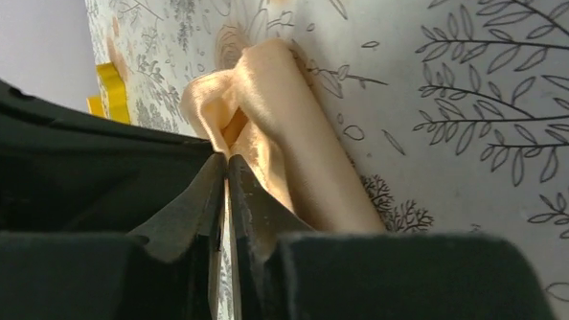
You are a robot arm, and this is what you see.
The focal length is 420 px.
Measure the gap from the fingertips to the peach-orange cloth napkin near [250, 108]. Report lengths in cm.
2.4

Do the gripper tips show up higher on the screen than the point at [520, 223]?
yes

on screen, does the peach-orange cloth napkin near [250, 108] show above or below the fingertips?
above

